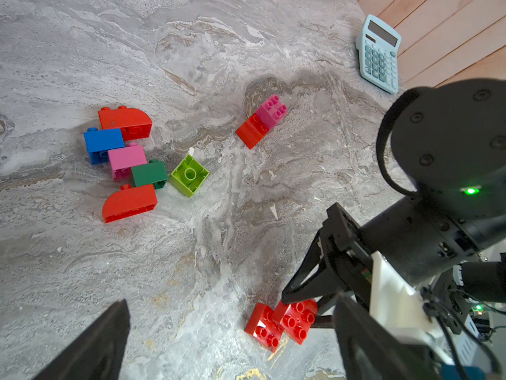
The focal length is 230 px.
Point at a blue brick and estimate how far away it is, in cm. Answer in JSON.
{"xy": [102, 140], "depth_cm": 21.9}
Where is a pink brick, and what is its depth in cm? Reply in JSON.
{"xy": [128, 156], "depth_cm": 22.4}
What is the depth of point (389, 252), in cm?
18.6
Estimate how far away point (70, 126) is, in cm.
24.0
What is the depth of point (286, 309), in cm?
24.3
